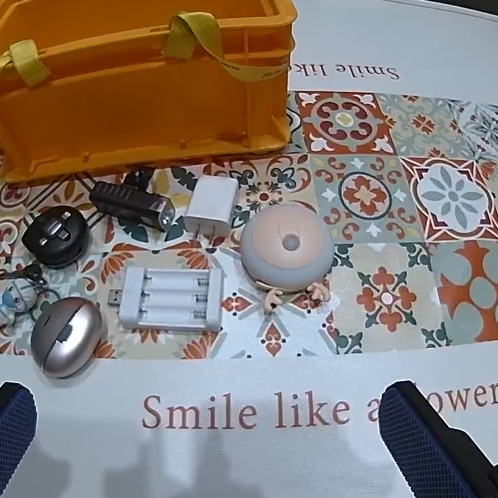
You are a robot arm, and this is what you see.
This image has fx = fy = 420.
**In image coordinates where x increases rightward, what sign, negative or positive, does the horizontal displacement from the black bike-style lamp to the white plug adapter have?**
Positive.

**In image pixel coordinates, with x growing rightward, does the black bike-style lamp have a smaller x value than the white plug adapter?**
Yes.

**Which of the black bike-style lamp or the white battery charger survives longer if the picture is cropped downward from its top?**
The white battery charger.

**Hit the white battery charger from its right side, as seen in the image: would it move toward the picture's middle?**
No.

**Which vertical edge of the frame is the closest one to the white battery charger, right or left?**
Left.

